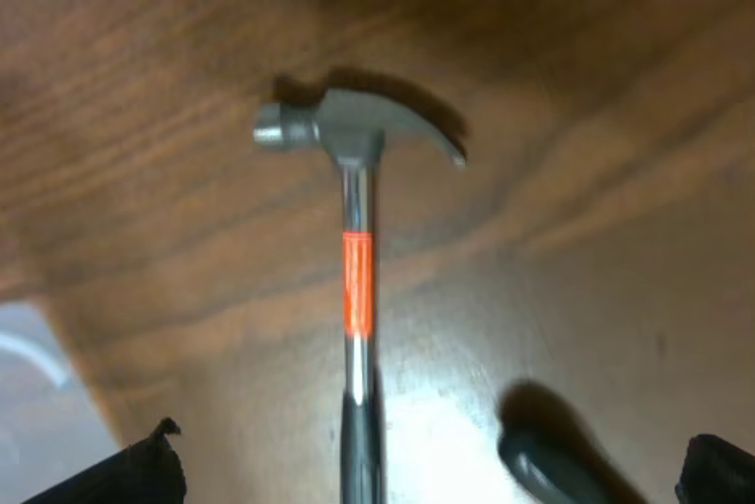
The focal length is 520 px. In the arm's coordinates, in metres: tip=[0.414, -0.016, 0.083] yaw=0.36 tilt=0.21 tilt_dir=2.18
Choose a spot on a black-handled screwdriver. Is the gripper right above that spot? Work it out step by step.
Black-handled screwdriver: pixel (554, 477)
Going straight down, the gripper lands at: (441, 327)
Offset right in the image ≈ 0.041 m
Offset up in the image ≈ -0.051 m
Image right, in the arm's axes = (cos(yaw), sin(yaw)) = (cos(0.36), sin(0.36)) = (0.936, 0.352)
Image up, in the arm's axes = (-sin(yaw), cos(yaw)) = (-0.352, 0.936)
Move = offset right × image right + offset up × image up = 0.041 × (0.936, 0.352) + (-0.051) × (-0.352, 0.936) = (0.056, -0.033) m
Target = tip + move = (0.414, -0.016) + (0.056, -0.033) = (0.470, -0.049) m
Distance to move = √(0.056² + (-0.033)²) = 0.065 m
Lined up (within 0.02 m)? 0.065 ≥ 0.02, so no
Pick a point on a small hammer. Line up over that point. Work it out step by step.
Small hammer: pixel (343, 126)
Going straight down, the gripper lands at: (441, 327)
Offset right in the image ≈ -0.031 m
Offset up in the image ≈ 0.067 m
Image right, in the arm's axes = (cos(yaw), sin(yaw)) = (cos(0.36), sin(0.36)) = (0.936, 0.352)
Image up, in the arm's axes = (-sin(yaw), cos(yaw)) = (-0.352, 0.936)
Move = offset right × image right + offset up × image up = -0.031 × (0.936, 0.352) + 0.067 × (-0.352, 0.936) = (-0.053, 0.052) m
Target = tip + move = (0.414, -0.016) + (-0.053, 0.052) = (0.361, 0.036) m
Distance to move = √((-0.053)² + 0.052²) = 0.074 m
Lined up before moving (within 0.02 m)? 0.074 ≥ 0.02, so no
